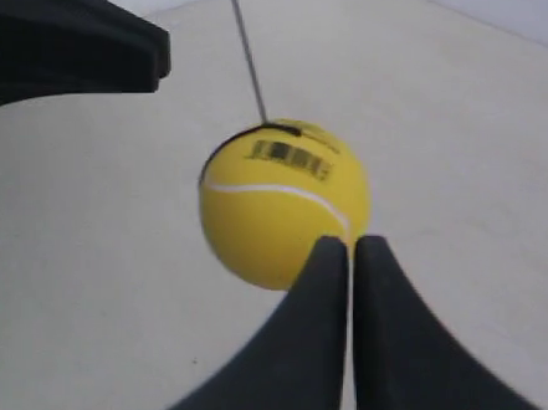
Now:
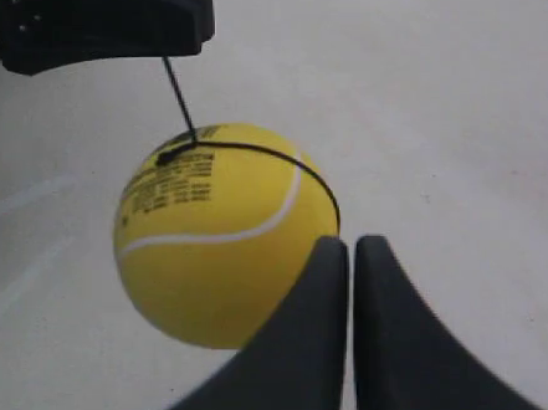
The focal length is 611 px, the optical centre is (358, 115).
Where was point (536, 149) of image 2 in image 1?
[450, 205]
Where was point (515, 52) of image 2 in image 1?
[431, 113]
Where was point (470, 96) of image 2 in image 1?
[391, 154]
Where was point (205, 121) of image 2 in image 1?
[136, 180]
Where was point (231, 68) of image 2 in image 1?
[162, 127]
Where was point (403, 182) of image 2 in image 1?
hidden
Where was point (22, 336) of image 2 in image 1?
out of view
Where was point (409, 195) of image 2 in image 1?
hidden
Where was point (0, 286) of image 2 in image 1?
out of view
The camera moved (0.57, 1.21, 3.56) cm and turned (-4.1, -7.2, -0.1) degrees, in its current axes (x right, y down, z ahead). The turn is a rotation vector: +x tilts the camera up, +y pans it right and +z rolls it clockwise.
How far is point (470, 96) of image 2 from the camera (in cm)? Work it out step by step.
In image 1: (391, 154)
Lens distortion: small
Without the rotation = (391, 154) rotated by (4.1, 7.2, 0.1) degrees = (469, 111)
Parallax in y = 111 - 96 = 15 px
Pixels from centre = 111 - 115 = -4 px
Depth = (focal length * move down - pixels from centre * move ahead) / parallax = (611 * 1.21 - (-4) * 3.56) / 15 = (739.31 - (-14.24)) / 15 = 753.55 / 15 = 50.2 cm
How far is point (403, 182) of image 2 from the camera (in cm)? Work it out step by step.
In image 1: hidden, so can't triangulate
Depth: about 43.2 cm
